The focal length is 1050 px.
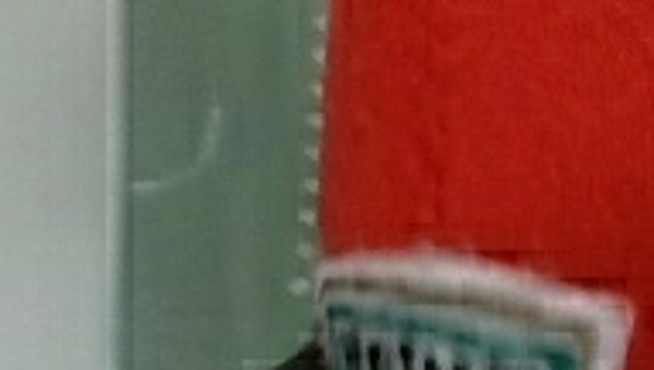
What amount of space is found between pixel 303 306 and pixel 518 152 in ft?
0.426

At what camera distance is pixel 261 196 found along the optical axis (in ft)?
0.849

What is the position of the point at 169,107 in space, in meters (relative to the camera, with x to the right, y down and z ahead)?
(-0.038, -0.019, 0.259)

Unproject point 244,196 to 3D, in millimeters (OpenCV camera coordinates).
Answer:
(-20, 3, 259)

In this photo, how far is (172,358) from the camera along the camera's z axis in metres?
0.253

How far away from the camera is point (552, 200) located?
13.5 cm

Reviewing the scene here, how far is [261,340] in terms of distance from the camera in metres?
0.255

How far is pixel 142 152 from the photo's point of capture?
0.844 feet

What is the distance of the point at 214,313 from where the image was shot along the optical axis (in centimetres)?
25.5

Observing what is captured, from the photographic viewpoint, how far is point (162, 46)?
25.9 cm

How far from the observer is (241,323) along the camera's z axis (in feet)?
0.839

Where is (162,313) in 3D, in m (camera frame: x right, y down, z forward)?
(-0.039, 0.031, 0.253)

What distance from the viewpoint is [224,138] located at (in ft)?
0.850
